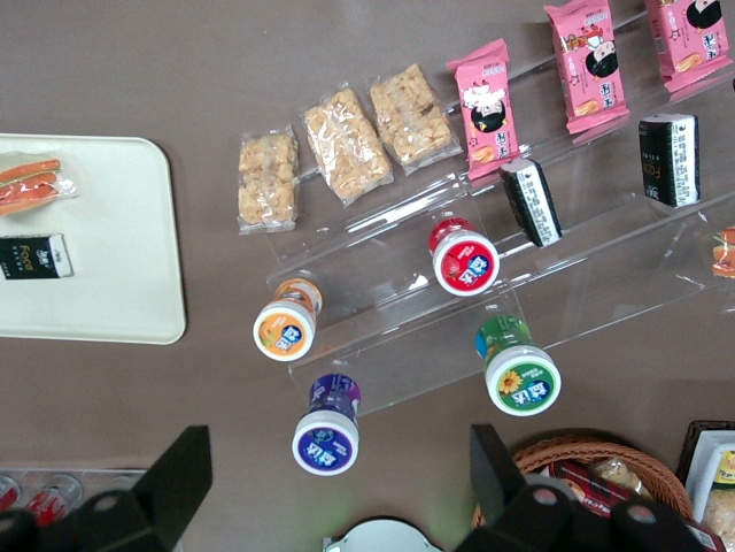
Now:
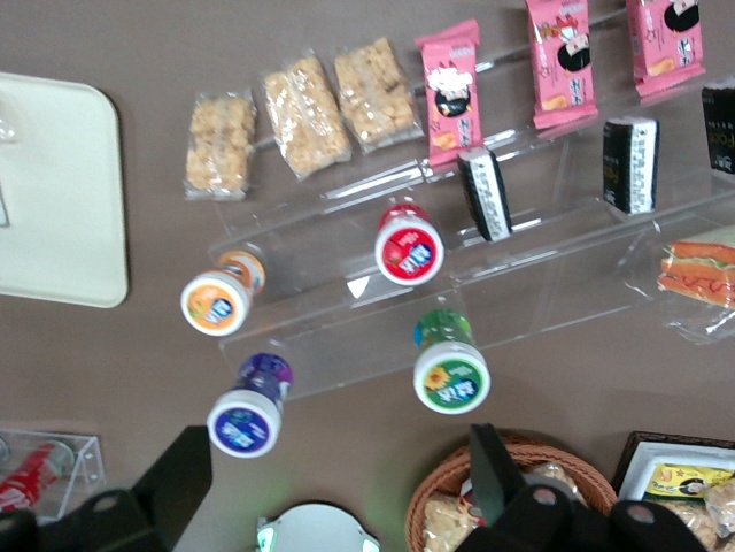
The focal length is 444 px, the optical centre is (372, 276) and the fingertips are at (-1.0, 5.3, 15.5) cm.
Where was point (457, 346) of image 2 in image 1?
[526, 349]
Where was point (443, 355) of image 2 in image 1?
[514, 360]
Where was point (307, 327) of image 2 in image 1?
[368, 345]
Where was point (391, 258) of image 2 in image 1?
[450, 272]
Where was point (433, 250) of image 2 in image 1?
[490, 260]
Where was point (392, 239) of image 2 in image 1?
[450, 254]
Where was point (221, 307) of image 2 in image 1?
[290, 333]
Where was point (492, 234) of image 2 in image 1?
[542, 239]
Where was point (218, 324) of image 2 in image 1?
[288, 350]
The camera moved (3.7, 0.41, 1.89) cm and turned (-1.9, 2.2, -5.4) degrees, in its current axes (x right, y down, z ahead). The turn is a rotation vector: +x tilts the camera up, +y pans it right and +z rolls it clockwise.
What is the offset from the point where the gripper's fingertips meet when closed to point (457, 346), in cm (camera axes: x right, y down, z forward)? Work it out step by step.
In image 1: (526, 349)
Lens distortion: small
With the camera's turn undone = (526, 349) rotated by (1.9, -2.2, 5.4) degrees = (500, 346)
Shift in x = 500 - 457 = 43 px
Pixels from centre = 500 - 372 = 128 px
Depth = (focal length * move right - pixels from centre * move ahead) / shift = (444 * 3.7 - 128 * 1.89) / 43 = (1642.8 - 241.92) / 43 = 1400.88 / 43 = 32.6 cm
Right of the camera = (x - centre x) * depth / focal length = (457 - 372) * 32.6 / 444 = 6.2 cm
Down from the camera = (y - centre y) * depth / focal length = (346 - 276) * 32.6 / 444 = 5.1 cm
Offset = (right, down, depth) - fingertips = (6.2, 5.1, 32.6) - (-1.0, 5.3, 15.5) = (7.2, -0.2, 17.1) cm
Between the fingers? no
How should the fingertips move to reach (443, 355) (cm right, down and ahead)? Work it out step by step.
In image 1: (514, 360)
Lens distortion: small
With the camera's turn undone = (514, 360) rotated by (1.9, -2.2, 5.4) degrees = (487, 356)
Shift in x = 487 - 443 = 44 px
Pixels from centre = 487 - 372 = 115 px
Depth = (focal length * move right - pixels from centre * move ahead) / shift = (444 * 3.7 - 115 * 1.89) / 44 = (1642.8 - 217.35) / 44 = 1425.45 / 44 = 32.4 cm
Right of the camera = (x - centre x) * depth / focal length = (443 - 372) * 32.4 / 444 = 5.2 cm
Down from the camera = (y - centre y) * depth / focal length = (355 - 276) * 32.4 / 444 = 5.8 cm
Offset = (right, down, depth) - fingertips = (5.2, 5.8, 32.4) - (-1.0, 5.3, 15.5) = (6.2, 0.5, 16.9) cm
Between the fingers? no
